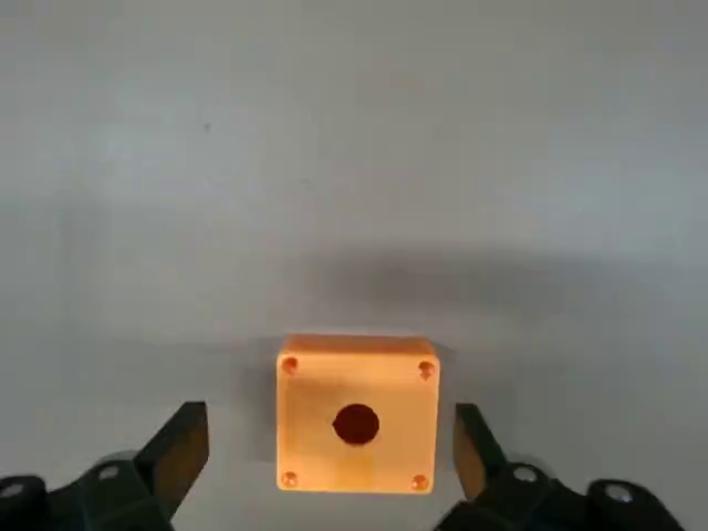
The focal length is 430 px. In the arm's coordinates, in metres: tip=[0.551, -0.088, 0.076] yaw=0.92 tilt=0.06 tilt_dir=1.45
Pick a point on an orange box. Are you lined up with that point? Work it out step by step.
Orange box: at (357, 395)
Spot straight below the gripper: (335, 369)
Error right in the picture ~ 0.010 m
Error up in the picture ~ -0.013 m
Picture right, in the arm's axes = (cos(yaw), sin(yaw)) = (cos(0.92), sin(0.92)) = (0.606, 0.796)
Picture up, in the arm's axes = (-sin(yaw), cos(yaw)) = (-0.796, 0.606)
Move = error right * picture right + error up * picture up = 0.010 * (0.606, 0.796) + (-0.013) * (-0.796, 0.606) = (0.016, 0.000) m
Target = tip + move = (0.551, -0.088) + (0.016, 0.000) = (0.567, -0.088) m
Length of the move = sqrt(0.016**2 + 0.000**2) = 0.016 m
Lined up (within 0.02 m)? 0.016 < 0.02, so yes
